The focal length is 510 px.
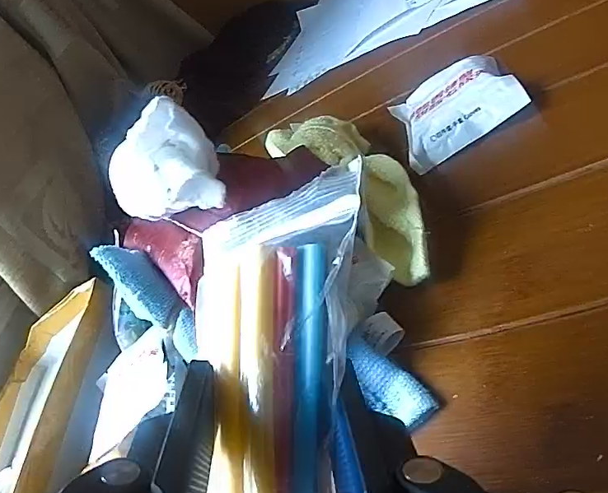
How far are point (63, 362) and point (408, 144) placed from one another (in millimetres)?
263

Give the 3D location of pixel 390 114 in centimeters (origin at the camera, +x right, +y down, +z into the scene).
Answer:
(5.3, -8.0, 29.7)

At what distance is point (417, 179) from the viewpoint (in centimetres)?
25.4

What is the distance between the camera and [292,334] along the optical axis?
106mm

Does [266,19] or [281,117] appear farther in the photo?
[266,19]

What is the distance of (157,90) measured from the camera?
1.923 feet

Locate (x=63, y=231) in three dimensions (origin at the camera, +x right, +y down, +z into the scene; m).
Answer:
(-0.245, -0.015, 0.477)

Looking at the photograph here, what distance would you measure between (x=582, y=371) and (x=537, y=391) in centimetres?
1.6

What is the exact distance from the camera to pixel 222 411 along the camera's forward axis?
0.356ft

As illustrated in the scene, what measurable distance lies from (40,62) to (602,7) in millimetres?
555

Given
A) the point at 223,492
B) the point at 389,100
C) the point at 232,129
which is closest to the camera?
the point at 223,492

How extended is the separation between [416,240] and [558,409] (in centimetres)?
9.1

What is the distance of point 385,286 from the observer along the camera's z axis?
0.726 feet

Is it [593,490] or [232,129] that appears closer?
[593,490]

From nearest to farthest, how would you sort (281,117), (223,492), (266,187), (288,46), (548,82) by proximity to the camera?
(223,492), (266,187), (548,82), (281,117), (288,46)

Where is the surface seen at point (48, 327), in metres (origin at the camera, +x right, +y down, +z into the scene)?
(-0.235, 0.076, 0.422)

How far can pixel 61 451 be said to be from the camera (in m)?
0.274

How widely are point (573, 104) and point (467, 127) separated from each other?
56 millimetres

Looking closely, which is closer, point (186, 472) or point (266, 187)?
point (186, 472)

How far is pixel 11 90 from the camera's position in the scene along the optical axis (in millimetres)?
463

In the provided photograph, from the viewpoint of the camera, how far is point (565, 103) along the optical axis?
210mm

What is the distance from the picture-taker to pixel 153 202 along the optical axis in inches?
7.79

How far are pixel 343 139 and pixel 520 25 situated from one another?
140mm
